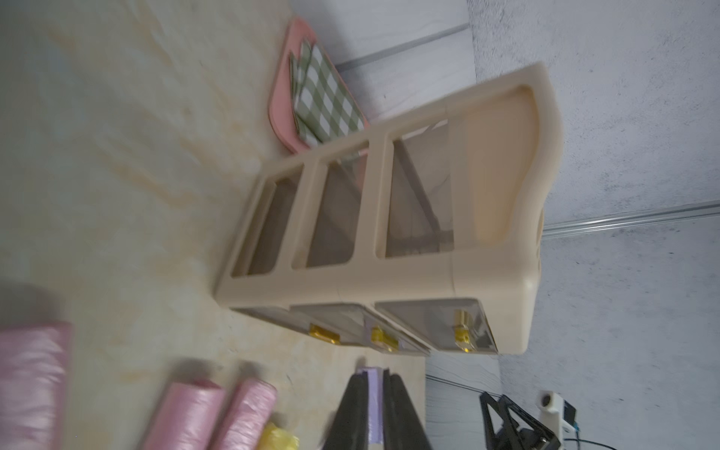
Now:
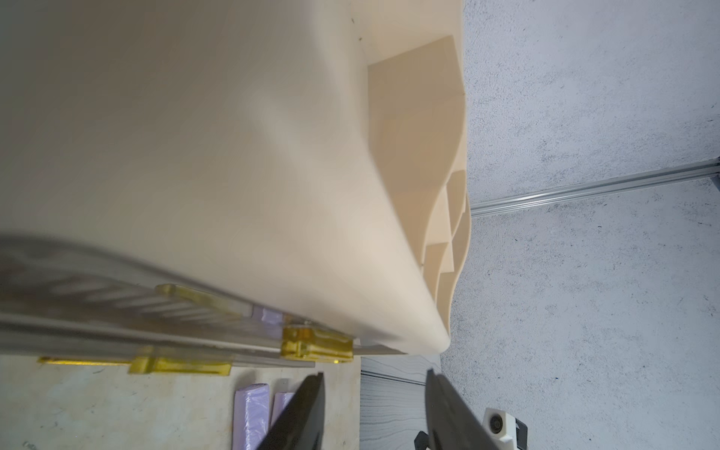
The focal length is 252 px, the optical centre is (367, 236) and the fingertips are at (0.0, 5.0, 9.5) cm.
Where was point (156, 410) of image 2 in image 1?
[325, 370]
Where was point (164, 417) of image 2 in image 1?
[327, 376]
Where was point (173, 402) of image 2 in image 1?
[331, 367]
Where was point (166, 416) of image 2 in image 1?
[328, 376]
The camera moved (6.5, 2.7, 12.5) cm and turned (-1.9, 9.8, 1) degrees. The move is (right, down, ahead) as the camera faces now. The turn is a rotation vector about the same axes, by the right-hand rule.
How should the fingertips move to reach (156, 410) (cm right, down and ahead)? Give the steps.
Match in image 1: (325, 370)
Lens distortion: small
Without the rotation = (325, 370) rotated by (1.9, -9.8, -1) degrees = (282, 366)
Disparity in x = 282 - 156 = 126 px
Pixels from centre = 282 - 367 = -85 px
Depth = (focal length * move right - pixels from centre * move ahead) / disparity = (252 * 6.5 - (-85) * 12.5) / 126 = (1638 - (-1062.5)) / 126 = 2700.5 / 126 = 21.4 cm
Right of the camera: about -18.1 cm
Down from the camera: about 13.8 cm
From the fingertips = (right, down, depth) - fingertips = (-18.1, 13.8, 21.4) - (0.0, 5.0, 9.5) = (-18.1, 8.8, 11.9) cm
Would closing now pinch that exact spot? no
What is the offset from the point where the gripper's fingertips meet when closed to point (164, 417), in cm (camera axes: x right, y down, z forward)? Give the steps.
Match in image 1: (327, 376)
Lens distortion: small
Without the rotation = (327, 376) rotated by (1.9, -9.8, -1) degrees = (285, 372)
Disparity in x = 285 - 164 = 121 px
Pixels from centre = 285 - 367 = -82 px
Depth = (focal length * move right - pixels from centre * move ahead) / disparity = (252 * 6.5 - (-82) * 12.5) / 121 = (1638 - (-1025)) / 121 = 2663 / 121 = 22.0 cm
Right of the camera: about -17.9 cm
Down from the camera: about 14.8 cm
From the fingertips = (right, down, depth) - fingertips = (-17.9, 14.8, 22.0) - (0.0, 5.0, 9.5) = (-17.9, 9.8, 12.5) cm
Would closing now pinch that exact spot? no
